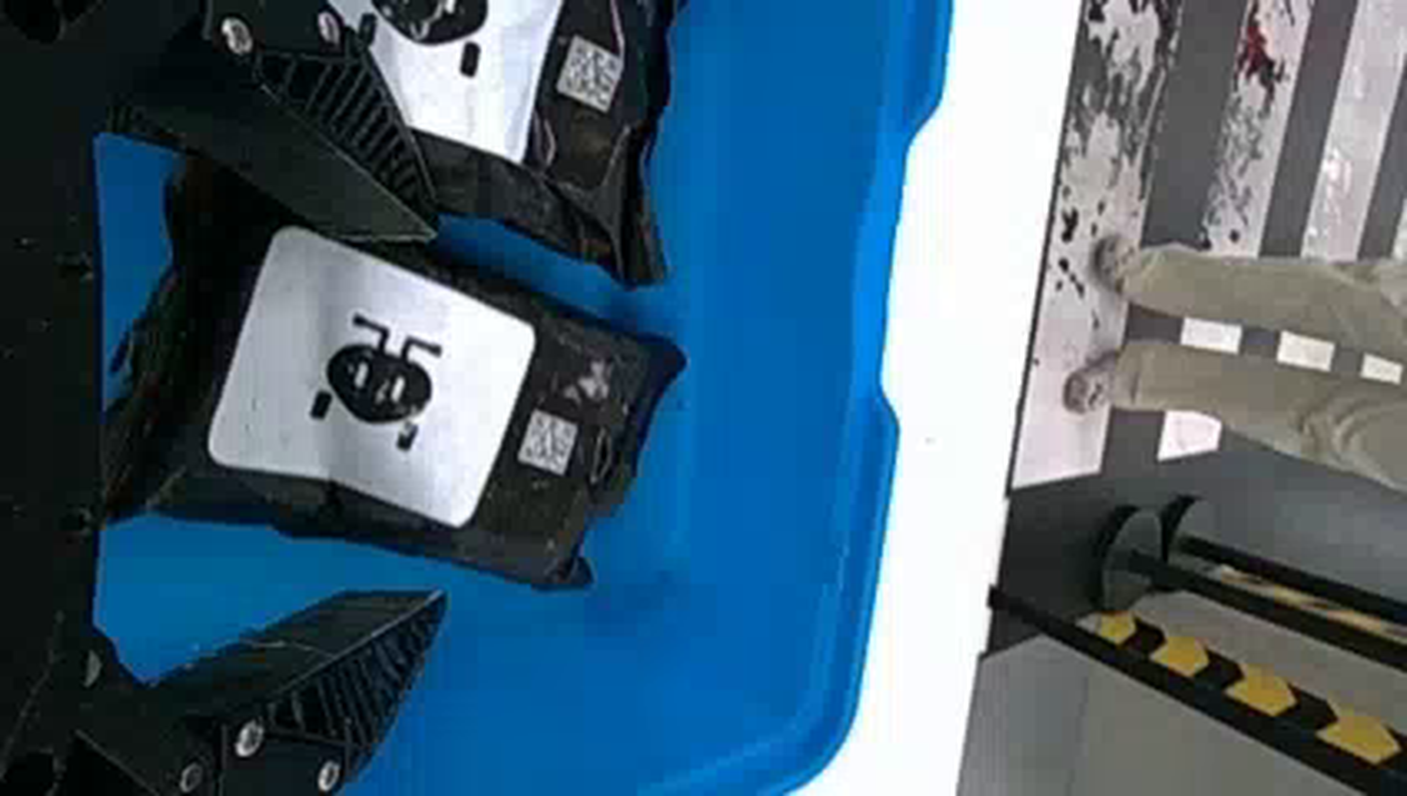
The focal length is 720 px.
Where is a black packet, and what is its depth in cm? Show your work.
Pixel: (379, 402)
Opposite edges: (327, 534), (434, 255)
Span in the image = sqrt((434 - 327)**2 + (534 - 255)**2) = 299 px
Real span ~ 7.6 cm
Depth = focal length * real span / span in the image = 720 * 7.6 / 299 = 18.3 cm
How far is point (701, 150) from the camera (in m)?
0.241
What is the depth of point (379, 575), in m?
0.223
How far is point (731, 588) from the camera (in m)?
0.248
